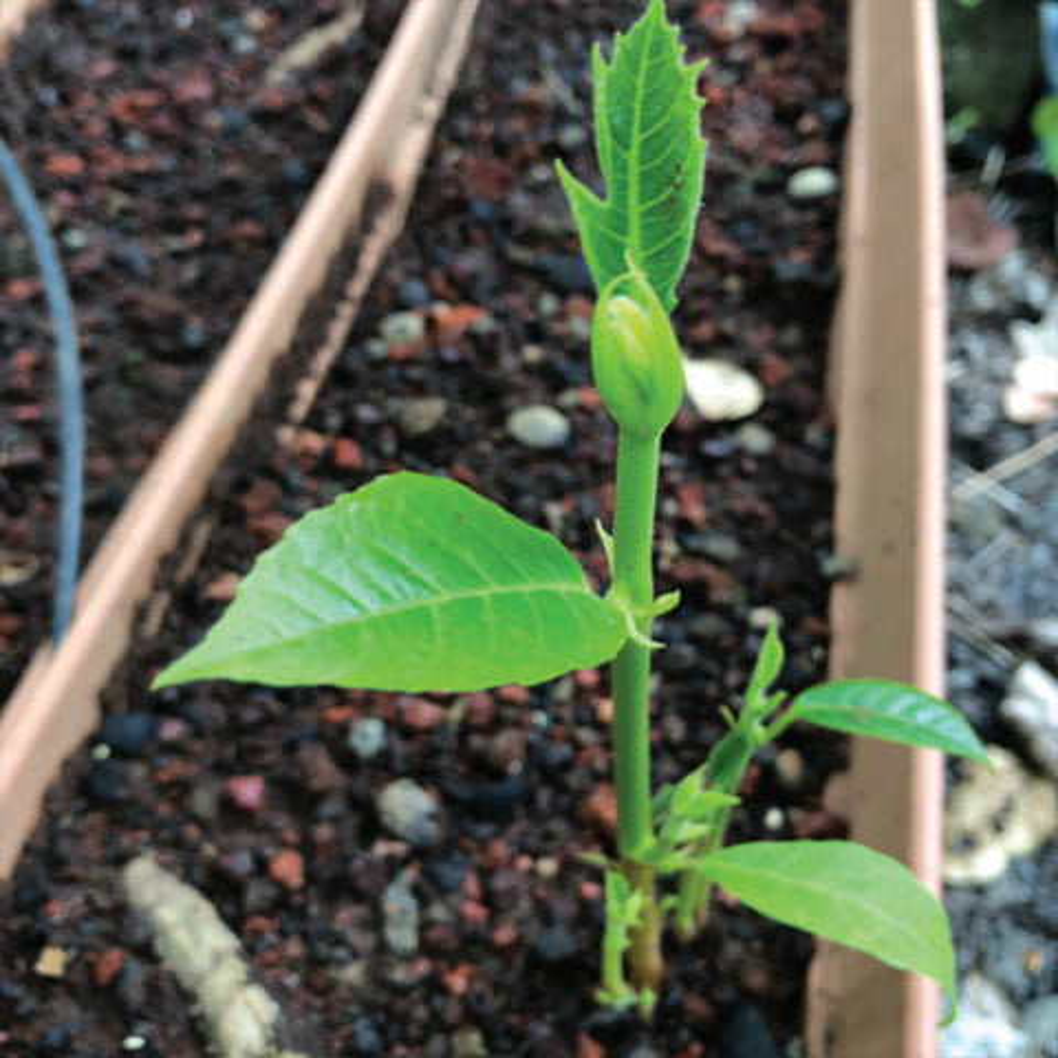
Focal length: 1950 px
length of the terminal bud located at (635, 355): 1.2 inches
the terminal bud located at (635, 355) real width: 0.7 inches
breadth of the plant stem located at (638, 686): 0.3 inches
